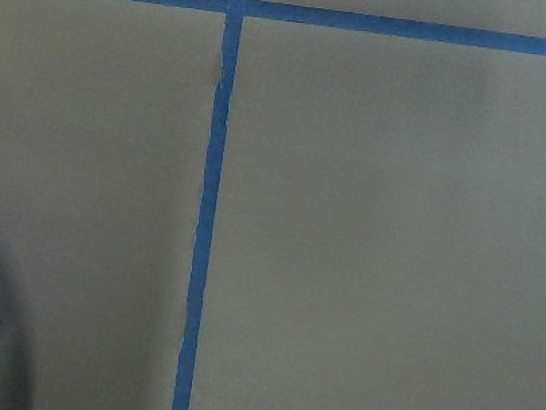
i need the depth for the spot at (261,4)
363 mm
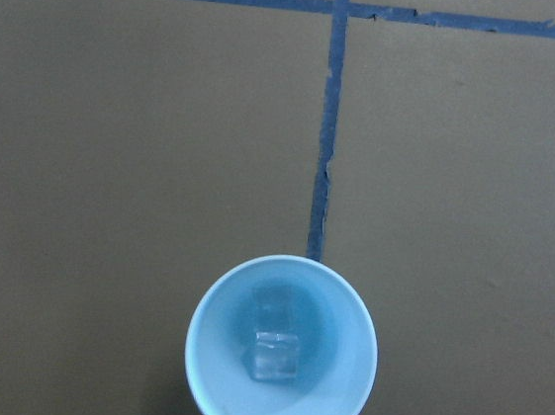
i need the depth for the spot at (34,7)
291 mm
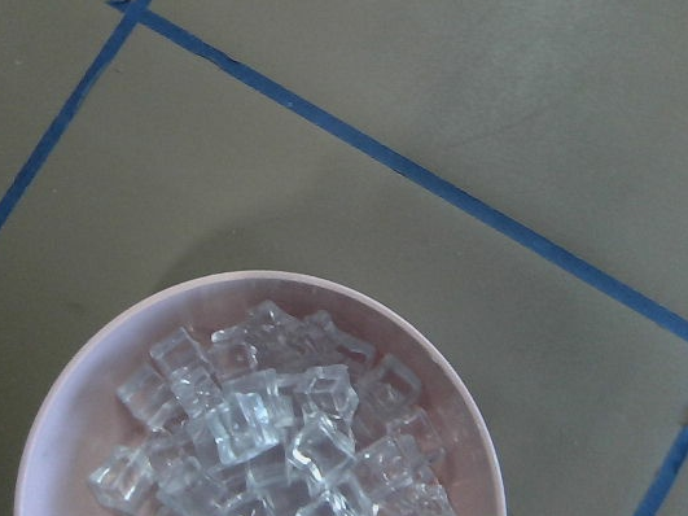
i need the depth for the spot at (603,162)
359 mm
